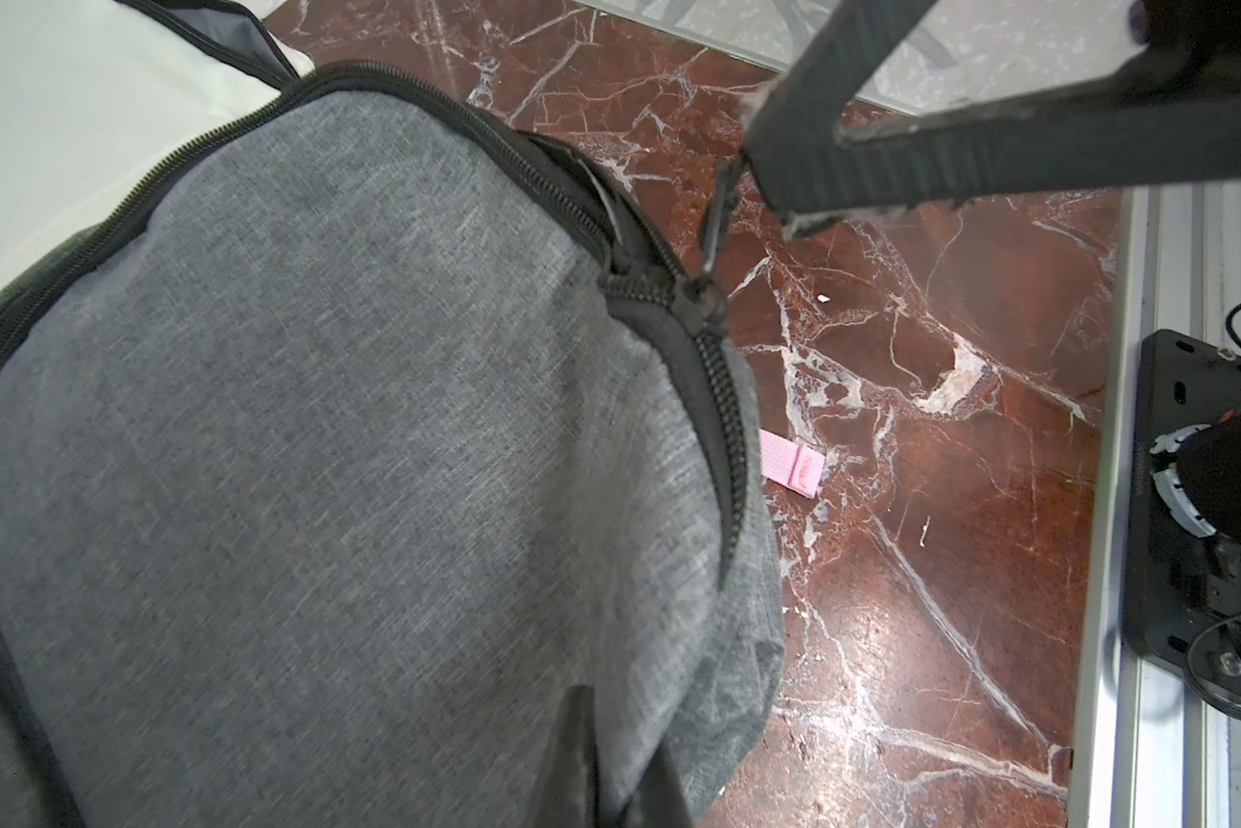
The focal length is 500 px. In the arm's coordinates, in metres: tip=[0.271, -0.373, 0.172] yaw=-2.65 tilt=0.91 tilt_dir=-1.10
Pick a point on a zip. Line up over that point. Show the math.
Zip: at (94, 250)
Going straight down, the gripper lands at: (604, 694)
Error right in the image ≈ -0.172 m
Error up in the image ≈ 0.128 m
Image right, in the arm's axes = (cos(yaw), sin(yaw)) = (cos(-2.65), sin(-2.65)) = (-0.882, -0.472)
Image up, in the arm's axes = (-sin(yaw), cos(yaw)) = (0.472, -0.882)
Move = error right · image right + error up · image up = -0.172 · (-0.882, -0.472) + 0.128 · (0.472, -0.882) = (0.212, -0.032) m
Target = tip + move = (0.271, -0.373) + (0.212, -0.032) = (0.483, -0.405) m
Length of the move = √(0.212² + (-0.032)²) = 0.214 m
Lined up already (within 0.02 m)? 0.214 ≥ 0.02, so no
